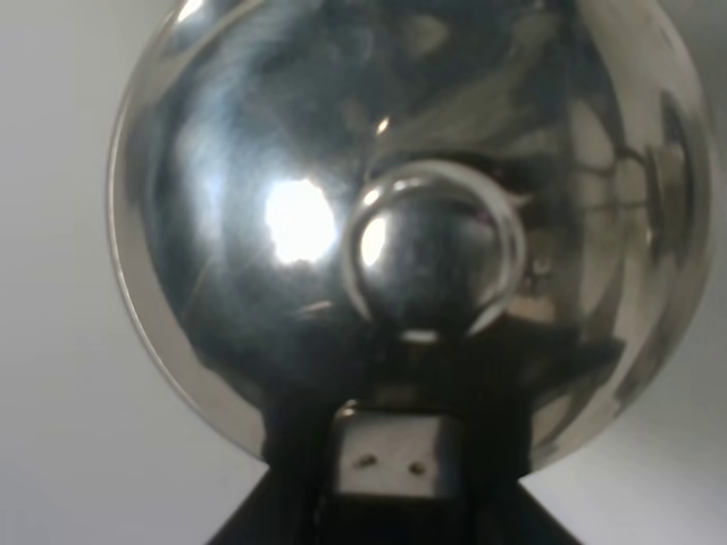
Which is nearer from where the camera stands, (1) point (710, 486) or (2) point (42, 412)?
(1) point (710, 486)

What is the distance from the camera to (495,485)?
9.6 cm

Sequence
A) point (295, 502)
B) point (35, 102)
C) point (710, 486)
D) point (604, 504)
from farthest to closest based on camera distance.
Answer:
point (35, 102) > point (604, 504) > point (710, 486) > point (295, 502)

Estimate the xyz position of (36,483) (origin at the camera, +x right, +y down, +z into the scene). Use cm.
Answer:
(-14.5, 9.0, 30.3)

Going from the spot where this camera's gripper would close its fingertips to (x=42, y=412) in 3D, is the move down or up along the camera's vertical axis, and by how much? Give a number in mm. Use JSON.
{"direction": "down", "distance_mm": 28}

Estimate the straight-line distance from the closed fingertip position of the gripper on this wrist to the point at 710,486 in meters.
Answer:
0.12

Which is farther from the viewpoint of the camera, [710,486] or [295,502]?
[710,486]

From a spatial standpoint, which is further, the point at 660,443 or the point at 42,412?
the point at 42,412

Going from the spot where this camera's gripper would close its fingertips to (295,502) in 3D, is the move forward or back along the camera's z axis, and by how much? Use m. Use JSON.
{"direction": "back", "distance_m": 0.033}

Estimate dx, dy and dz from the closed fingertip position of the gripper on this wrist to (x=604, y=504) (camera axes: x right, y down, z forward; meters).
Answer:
(0.076, 0.047, 0.111)

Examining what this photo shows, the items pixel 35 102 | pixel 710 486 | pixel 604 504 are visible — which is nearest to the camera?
pixel 710 486

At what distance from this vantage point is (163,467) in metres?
0.28

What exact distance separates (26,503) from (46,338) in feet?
0.25

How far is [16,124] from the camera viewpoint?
0.28m

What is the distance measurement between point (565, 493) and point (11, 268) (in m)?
0.24

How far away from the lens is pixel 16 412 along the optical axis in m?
0.30

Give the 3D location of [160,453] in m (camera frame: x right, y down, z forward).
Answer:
(-0.085, 0.072, 0.284)

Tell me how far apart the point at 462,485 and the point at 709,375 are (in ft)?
0.37

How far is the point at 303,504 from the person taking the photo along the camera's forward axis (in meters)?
0.09

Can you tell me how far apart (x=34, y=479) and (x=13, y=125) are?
0.15 meters

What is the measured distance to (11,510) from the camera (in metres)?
0.31

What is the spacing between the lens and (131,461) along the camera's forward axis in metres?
0.29

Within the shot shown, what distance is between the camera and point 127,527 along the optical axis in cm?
29.0

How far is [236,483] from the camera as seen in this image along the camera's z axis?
27.6cm

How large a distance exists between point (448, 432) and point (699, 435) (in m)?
0.12

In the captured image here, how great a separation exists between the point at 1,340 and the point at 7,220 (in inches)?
2.04

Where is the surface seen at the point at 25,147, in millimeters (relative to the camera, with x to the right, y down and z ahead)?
(-140, -53, 283)
